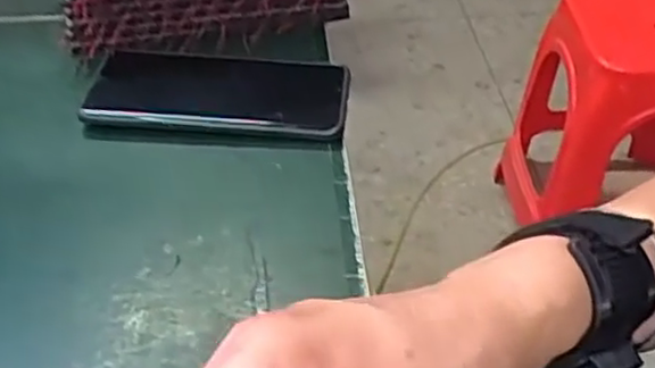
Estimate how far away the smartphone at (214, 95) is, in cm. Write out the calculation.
Opposite edges: (91, 87), (346, 104)
Real span across the line of sight ≈ 16.7 cm
Apparent span = sqrt((346 - 91)^2 + (104 - 87)^2) = 256 px
Focal length ≈ 780 px
Distance = focal length * real span / apparent span = 780 * 16.7 / 256 = 50.9 cm
